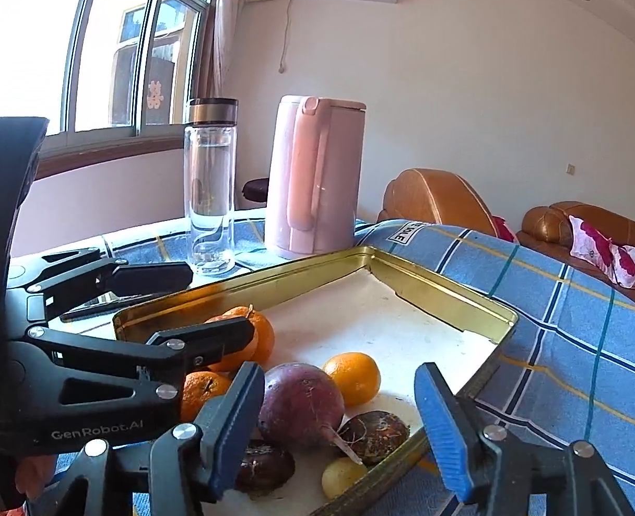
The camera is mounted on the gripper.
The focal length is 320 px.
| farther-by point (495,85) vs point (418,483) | 6.0 feet. |
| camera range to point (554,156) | 6.8 feet. |
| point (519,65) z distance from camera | 6.1 feet. |
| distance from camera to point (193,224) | 1.2 feet. |
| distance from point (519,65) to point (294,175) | 8.8 feet. |
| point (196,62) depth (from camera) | 5.9 feet. |
